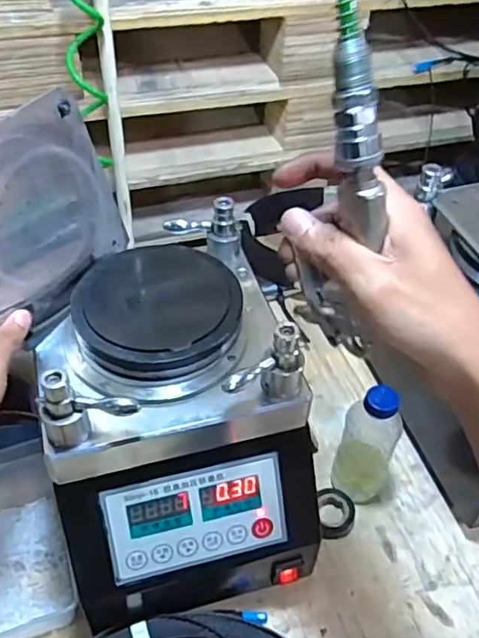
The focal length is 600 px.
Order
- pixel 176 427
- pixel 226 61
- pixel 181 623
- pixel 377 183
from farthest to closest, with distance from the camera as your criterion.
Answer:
pixel 226 61, pixel 181 623, pixel 176 427, pixel 377 183

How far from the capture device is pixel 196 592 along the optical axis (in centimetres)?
57.2

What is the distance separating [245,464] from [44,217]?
0.897 feet

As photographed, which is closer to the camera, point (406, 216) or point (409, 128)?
point (406, 216)

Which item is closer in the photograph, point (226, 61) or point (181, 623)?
point (181, 623)

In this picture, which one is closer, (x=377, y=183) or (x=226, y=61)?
(x=377, y=183)

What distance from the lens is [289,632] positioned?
0.583 meters

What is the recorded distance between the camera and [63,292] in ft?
1.779

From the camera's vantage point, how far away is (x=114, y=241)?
584mm

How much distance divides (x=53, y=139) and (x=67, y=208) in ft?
0.195

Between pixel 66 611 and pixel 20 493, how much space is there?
16.9 centimetres

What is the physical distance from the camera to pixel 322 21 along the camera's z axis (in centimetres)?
90.1

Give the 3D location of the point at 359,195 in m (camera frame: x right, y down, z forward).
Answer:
(0.060, -0.062, 0.302)

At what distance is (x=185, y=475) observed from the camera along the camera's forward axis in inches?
19.59

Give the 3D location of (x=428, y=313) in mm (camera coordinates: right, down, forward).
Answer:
(92, -3, 296)

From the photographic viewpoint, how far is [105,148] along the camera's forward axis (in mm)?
885

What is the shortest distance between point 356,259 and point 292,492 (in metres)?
0.286

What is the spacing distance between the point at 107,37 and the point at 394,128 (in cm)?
61.9

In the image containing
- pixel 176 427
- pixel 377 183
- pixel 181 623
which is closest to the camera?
pixel 377 183

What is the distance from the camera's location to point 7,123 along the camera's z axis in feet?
1.529

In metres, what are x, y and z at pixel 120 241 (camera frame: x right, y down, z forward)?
(-0.119, -0.077, 0.591)

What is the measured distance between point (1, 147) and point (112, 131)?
40.3 cm

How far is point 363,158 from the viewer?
0.293 m
